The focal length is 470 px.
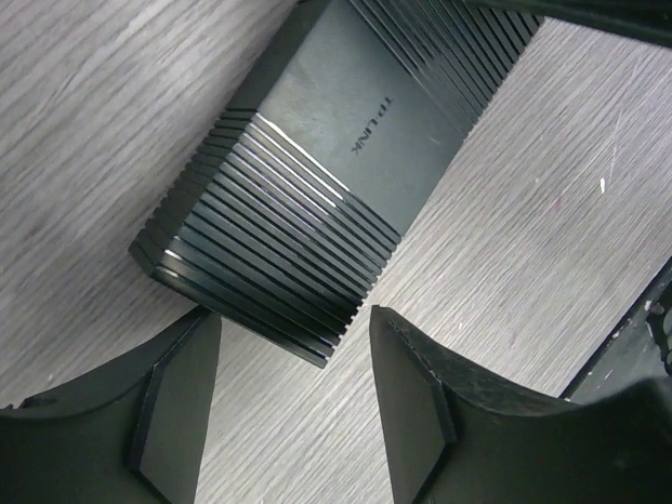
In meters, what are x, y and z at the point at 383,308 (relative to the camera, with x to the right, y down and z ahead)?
(0.014, 0.016, 0.137)

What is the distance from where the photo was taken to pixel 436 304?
0.210m

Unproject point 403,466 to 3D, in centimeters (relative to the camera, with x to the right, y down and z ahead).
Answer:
(1.4, 4.5, 9.8)

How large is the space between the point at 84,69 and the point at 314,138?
6.3 centimetres

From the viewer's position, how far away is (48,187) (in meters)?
0.119

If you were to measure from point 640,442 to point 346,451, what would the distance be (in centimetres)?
18.5

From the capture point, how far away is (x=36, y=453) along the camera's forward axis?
0.154ft

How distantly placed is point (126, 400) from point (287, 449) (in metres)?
0.129

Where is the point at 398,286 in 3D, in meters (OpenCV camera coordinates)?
(0.026, 0.014, 0.195)

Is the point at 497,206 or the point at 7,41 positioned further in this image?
the point at 497,206

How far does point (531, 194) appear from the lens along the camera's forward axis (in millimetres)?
225

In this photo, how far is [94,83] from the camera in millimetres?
119

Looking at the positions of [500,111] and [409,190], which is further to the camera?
[500,111]

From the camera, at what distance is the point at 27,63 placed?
110 mm

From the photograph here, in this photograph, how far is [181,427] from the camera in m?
0.097

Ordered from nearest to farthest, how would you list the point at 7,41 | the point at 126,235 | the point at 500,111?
the point at 7,41, the point at 126,235, the point at 500,111

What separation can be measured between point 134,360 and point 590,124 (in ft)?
0.765

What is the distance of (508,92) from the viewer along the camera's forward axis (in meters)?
0.200

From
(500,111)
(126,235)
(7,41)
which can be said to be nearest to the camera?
(7,41)

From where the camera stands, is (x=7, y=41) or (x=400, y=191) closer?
(x=7, y=41)

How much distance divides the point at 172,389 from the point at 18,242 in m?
0.066

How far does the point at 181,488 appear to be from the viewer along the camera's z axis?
0.320ft

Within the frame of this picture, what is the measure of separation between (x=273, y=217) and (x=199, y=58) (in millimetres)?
51
